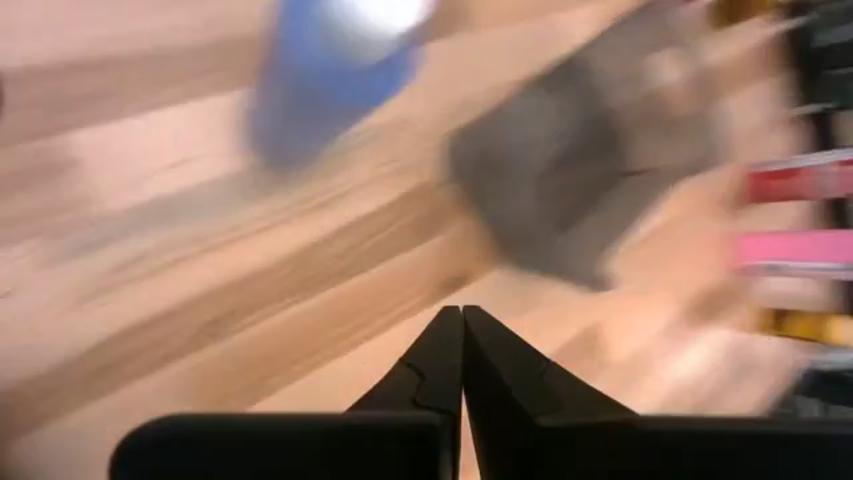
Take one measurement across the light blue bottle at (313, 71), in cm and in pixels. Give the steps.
True size ≈ 8.4 cm
Endpoints: (268, 58), (393, 94)
Size in pixels = √((393 - 268)² + (94 - 58)²) = 130 px
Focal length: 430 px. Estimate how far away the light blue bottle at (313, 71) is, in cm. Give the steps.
Distance from the camera = focal length · true size / size in pixels = 430 · 8.4 / 130 = 27.8 cm
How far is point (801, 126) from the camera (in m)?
0.578
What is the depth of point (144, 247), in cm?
23.6
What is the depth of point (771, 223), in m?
0.547
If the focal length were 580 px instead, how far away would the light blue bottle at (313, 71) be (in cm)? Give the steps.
Distance from the camera = focal length · true size / size in pixels = 580 · 8.4 / 130 = 37.5 cm
